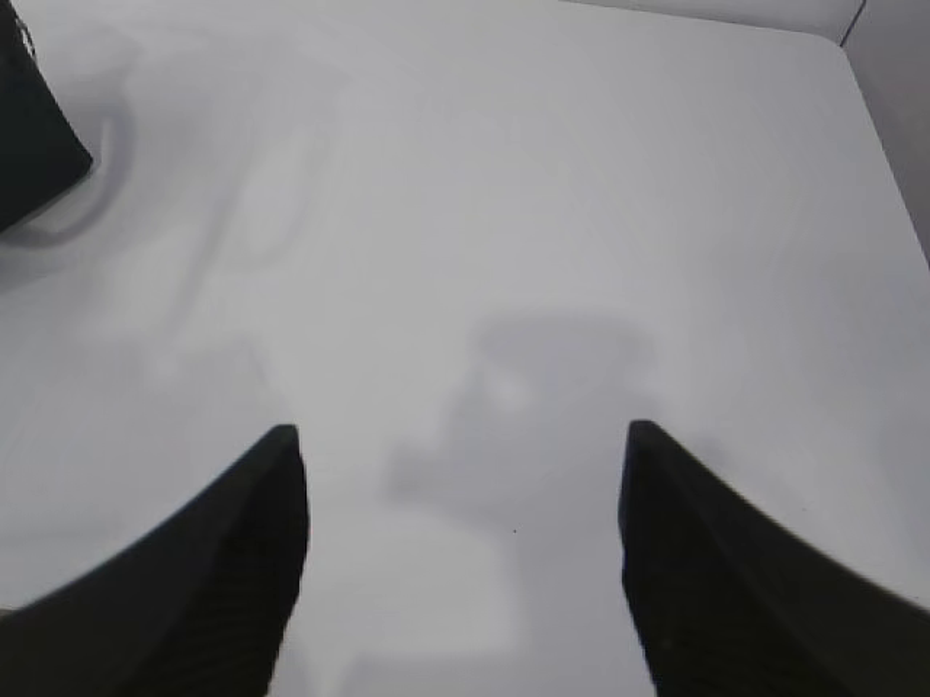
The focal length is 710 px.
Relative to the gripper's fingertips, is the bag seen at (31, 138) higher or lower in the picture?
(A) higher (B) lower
A

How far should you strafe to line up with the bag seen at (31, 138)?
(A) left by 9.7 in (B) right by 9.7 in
A

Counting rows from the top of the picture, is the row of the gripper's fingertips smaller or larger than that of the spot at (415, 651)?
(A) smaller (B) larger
A

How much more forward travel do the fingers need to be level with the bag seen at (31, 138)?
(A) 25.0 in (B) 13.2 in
B

